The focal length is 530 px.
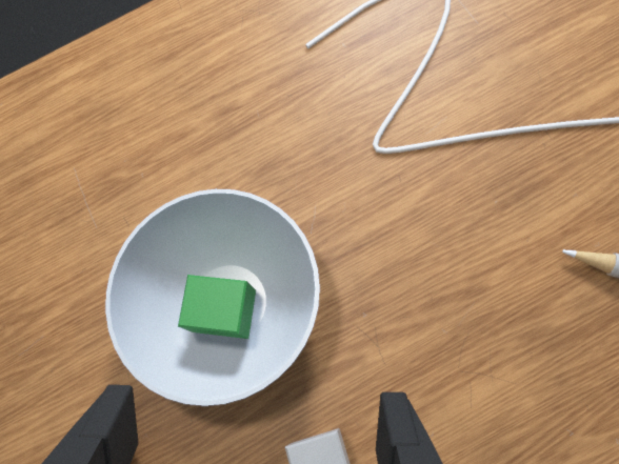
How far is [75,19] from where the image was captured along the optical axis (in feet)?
4.854

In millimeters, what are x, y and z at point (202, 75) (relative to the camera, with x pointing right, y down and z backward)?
(-97, -142, -483)

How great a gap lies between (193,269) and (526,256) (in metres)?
0.258

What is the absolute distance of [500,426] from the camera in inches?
14.68

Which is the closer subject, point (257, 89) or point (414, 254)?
point (414, 254)

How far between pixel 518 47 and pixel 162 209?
32.7 cm

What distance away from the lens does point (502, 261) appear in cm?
40.6

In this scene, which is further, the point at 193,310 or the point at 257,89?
the point at 257,89

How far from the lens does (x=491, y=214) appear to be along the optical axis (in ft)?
1.372

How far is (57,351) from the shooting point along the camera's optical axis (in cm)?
42.0

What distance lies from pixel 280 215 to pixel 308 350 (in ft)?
0.346

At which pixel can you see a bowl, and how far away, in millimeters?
(214,249), 424 millimeters

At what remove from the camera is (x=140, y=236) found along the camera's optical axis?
1.279 ft

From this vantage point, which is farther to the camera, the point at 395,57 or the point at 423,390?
the point at 395,57

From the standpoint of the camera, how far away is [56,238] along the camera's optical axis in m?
0.449

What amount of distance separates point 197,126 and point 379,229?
184 mm

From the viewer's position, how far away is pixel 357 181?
1.435ft

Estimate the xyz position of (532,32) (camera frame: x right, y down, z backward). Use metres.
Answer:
(0.192, -0.173, -0.462)

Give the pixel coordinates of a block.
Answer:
(217,306)
